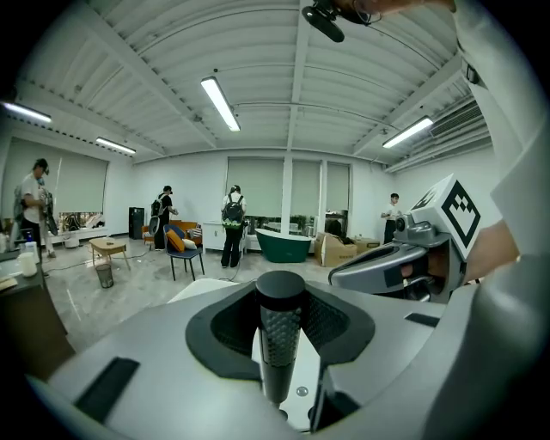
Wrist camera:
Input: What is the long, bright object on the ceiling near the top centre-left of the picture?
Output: It is a strip light.
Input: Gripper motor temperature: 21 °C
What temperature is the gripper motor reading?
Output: The gripper motor temperature is 21 °C.
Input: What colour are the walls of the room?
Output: White
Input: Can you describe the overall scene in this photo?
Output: This is a wide fisheye view of a bright indoor room with a white ceiling and long strip lights. Several people are standing around the room, some wearing backpacks, among scattered furniture and boxes. A grey gripper fills the foreground.
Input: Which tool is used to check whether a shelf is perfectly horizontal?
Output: A spirit level
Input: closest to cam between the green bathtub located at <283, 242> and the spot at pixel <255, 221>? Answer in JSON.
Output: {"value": "green bathtub located at <283, 242>"}
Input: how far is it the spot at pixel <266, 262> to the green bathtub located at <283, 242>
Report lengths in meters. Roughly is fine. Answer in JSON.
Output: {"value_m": 0.6}
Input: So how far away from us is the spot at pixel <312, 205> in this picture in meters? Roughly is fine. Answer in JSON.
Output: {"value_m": 3.4}
